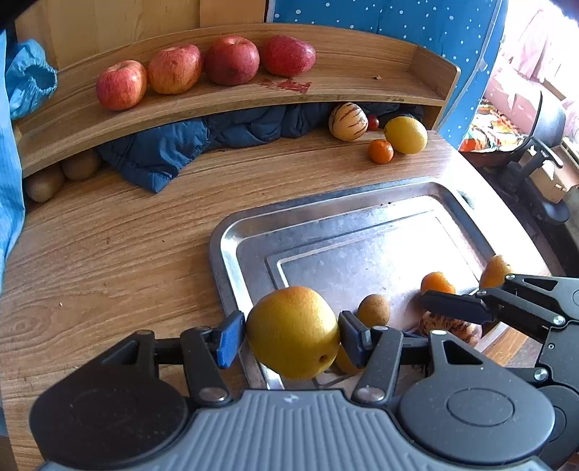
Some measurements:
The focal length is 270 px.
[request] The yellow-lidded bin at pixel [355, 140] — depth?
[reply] I can't see the yellow-lidded bin here.
[request] What's the distance from my viewpoint to the spot at [405, 49]?
[reply] About 14 inches.
[request] Is a shelf visible?
[reply] Yes.
[request] Depth of the spot at [122, 304] from the viewer?
[reply] About 7 inches.
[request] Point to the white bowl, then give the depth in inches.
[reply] This photo doesn't show any white bowl.
[request] I want to know how far the wooden tabletop at pixel [108, 246] is from the camera.
[reply] About 8 inches.
